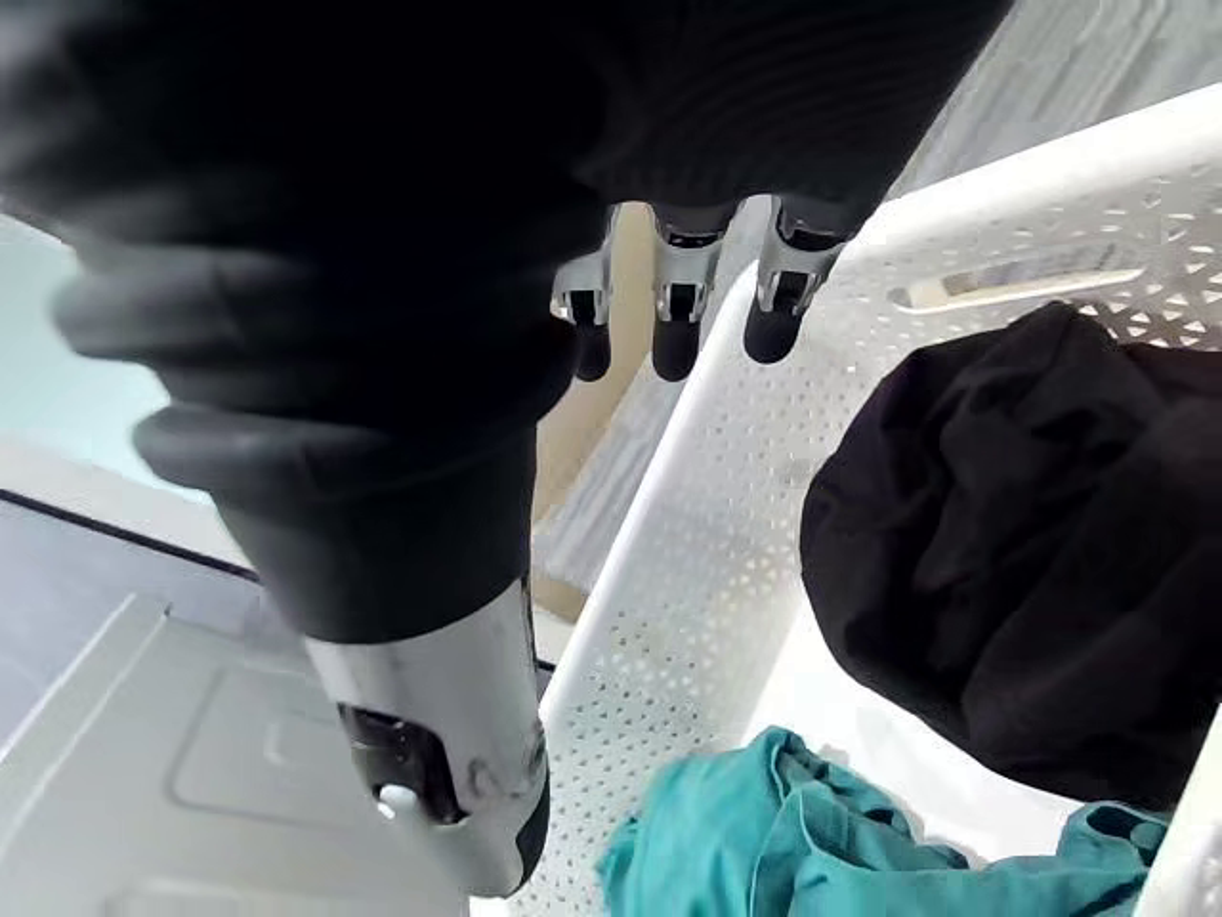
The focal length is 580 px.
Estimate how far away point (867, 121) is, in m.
0.067
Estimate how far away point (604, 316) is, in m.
0.155
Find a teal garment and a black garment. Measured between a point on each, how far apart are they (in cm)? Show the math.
Teal garment: pixel (766, 830), depth ≈ 25.9 cm
Black garment: pixel (1012, 516), depth ≈ 23.9 cm
Gap across the image ≈ 17.1 cm
Depth gap = 25.9 - 23.9 = 2.0 cm
Total distance = sqrt(gap across the image^2 + depth gap^2) = sqrt(17.1^2 + 2.0^2) = 17.2 cm
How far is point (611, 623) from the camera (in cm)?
34.0
